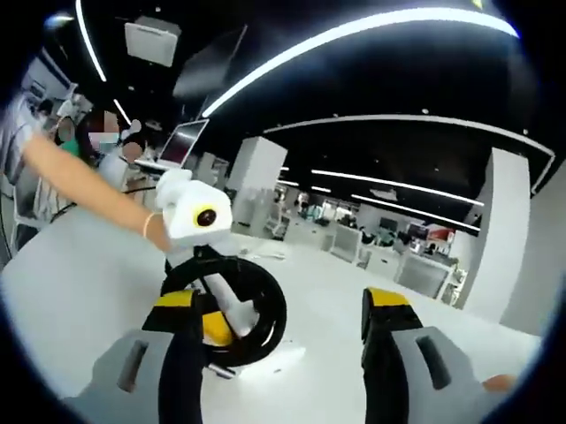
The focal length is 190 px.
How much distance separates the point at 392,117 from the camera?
2.359m

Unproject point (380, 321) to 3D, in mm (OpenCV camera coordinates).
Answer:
(47, 53, 69)

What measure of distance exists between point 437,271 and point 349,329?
4.231 feet

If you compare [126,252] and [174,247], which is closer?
[174,247]

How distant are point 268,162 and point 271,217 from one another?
1.753m

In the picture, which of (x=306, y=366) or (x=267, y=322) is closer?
(x=267, y=322)

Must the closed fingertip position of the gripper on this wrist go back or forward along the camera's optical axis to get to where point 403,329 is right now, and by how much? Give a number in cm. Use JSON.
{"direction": "back", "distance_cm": 7.1}

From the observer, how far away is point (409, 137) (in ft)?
8.994

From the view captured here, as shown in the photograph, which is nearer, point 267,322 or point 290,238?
point 267,322

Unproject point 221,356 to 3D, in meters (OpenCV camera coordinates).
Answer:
(-0.049, 0.118, 0.111)

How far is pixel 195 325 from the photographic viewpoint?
2.71 inches

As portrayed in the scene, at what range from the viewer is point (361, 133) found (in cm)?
348.5

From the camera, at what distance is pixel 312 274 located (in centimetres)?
58.5

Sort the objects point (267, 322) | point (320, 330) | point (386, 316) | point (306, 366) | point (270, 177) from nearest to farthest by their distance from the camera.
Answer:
point (386, 316) < point (267, 322) < point (306, 366) < point (320, 330) < point (270, 177)

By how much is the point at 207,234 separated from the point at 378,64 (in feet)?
9.035

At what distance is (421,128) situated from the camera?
230.6cm

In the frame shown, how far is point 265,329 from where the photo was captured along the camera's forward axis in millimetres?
127

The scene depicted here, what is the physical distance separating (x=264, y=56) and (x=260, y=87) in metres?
1.190

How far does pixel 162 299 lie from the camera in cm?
8.2

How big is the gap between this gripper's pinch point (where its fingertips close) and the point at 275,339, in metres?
0.051

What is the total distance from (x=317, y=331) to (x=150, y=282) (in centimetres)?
29.2

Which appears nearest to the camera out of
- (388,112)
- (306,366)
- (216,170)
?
(306,366)

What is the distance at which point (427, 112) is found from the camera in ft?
6.008

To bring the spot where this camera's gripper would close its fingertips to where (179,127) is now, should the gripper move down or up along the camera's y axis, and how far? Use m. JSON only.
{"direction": "up", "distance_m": 0.532}

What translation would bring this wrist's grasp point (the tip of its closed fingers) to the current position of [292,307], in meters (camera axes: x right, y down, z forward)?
(0.008, 0.135, 0.205)

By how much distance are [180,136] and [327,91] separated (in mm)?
2863

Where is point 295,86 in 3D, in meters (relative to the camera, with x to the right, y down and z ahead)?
(0.245, -2.296, 2.868)
